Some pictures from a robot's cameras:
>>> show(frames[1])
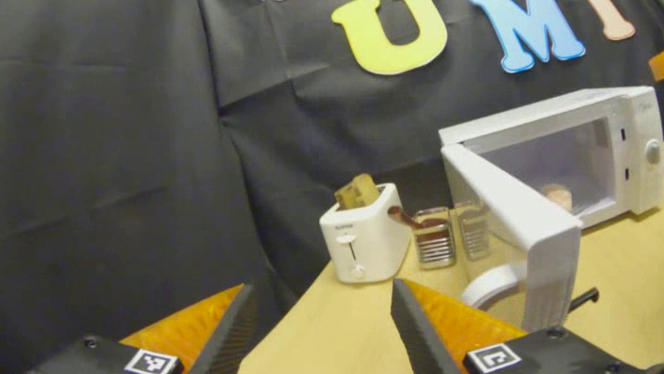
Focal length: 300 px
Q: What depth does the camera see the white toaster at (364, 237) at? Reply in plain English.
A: 21.9 in or so.
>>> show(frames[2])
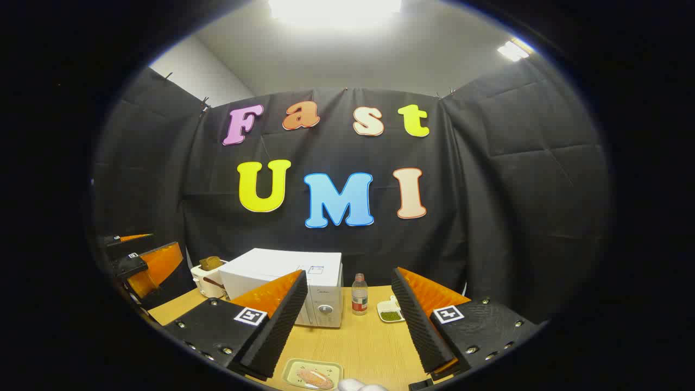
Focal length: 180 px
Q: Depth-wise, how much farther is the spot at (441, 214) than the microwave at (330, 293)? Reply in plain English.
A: Depth difference is 20.7 in.
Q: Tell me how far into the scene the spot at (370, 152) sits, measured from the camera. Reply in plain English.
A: Maybe 42.8 in.
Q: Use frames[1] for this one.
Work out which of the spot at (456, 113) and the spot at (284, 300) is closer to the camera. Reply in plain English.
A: Pretty sure it's the spot at (456, 113).
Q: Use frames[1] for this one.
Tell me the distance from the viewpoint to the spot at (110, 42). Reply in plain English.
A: It's 22.7 in away.
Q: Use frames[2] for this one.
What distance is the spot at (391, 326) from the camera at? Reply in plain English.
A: Roughly 20.3 in.
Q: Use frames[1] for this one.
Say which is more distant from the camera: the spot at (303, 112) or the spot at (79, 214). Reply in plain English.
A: The spot at (303, 112) is further.
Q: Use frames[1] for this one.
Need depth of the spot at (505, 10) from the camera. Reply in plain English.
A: It's 26.2 in away.
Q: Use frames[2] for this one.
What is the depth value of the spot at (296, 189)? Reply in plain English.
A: It's roughly 39.2 in from the lens.
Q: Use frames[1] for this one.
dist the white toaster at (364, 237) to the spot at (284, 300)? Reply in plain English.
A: Roughly 26.8 in in a straight line.
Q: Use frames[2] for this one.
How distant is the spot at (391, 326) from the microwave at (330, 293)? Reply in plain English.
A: They're about 13.5 in apart.
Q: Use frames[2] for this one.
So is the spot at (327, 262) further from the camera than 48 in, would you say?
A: No.
